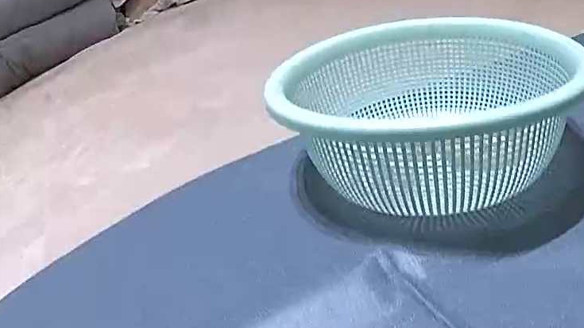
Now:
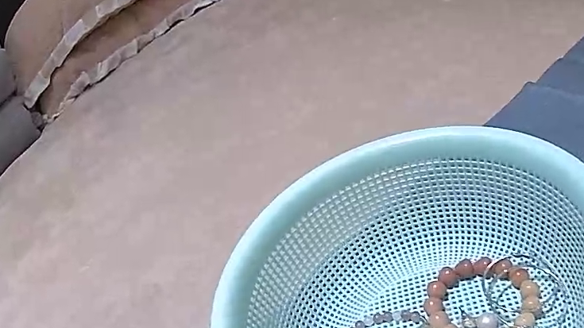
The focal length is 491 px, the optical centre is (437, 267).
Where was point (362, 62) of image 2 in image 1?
[425, 11]
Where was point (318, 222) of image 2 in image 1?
[366, 59]
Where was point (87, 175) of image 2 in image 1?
[164, 53]
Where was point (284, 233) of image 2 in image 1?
[340, 55]
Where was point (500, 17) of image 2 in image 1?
[548, 3]
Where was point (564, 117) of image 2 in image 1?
hidden
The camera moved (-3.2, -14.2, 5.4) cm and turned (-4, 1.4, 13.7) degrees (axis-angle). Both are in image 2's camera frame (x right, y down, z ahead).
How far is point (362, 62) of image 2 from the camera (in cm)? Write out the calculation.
In image 1: (425, 11)
Lens distortion: too large to triangulate
Depth ≈ 53.6 cm
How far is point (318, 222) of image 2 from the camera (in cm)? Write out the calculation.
In image 1: (366, 59)
Lens distortion: too large to triangulate
Depth ≈ 29.2 cm
